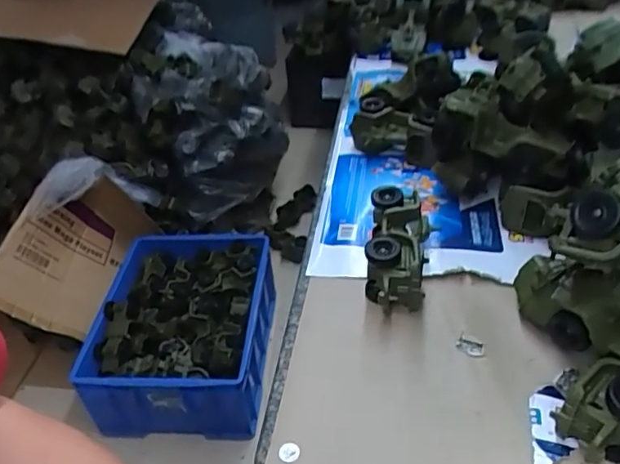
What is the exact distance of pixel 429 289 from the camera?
70.8 centimetres

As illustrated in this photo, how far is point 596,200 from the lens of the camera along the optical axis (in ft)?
1.665

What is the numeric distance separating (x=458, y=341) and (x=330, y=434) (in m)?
0.189

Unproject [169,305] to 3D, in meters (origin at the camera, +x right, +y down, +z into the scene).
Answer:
(-0.369, 0.192, 1.432)

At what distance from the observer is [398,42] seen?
1.268m

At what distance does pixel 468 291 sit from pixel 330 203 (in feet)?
0.889

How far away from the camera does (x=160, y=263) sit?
1.537 meters

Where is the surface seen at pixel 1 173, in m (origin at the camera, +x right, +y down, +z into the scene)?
(-0.970, -0.183, 1.713)

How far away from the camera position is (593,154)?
72.9 cm

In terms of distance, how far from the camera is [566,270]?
1.933 ft

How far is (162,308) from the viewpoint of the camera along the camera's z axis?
56.27 inches

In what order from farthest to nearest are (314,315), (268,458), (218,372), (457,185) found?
(218,372), (457,185), (314,315), (268,458)

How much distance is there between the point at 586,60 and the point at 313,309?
546 mm

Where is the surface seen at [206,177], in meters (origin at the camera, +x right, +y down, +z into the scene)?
(-0.324, -0.169, 1.701)

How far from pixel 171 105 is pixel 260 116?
29.1cm

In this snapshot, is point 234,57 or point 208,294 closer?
point 208,294

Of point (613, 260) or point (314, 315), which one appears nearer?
point (613, 260)

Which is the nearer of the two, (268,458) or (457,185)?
(268,458)

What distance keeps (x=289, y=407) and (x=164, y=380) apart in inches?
27.82

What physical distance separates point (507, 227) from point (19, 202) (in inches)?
59.66

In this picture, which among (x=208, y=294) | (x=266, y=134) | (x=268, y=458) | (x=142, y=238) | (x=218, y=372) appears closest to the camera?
(x=268, y=458)

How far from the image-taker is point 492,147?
0.743 m

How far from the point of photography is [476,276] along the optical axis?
2.348 ft
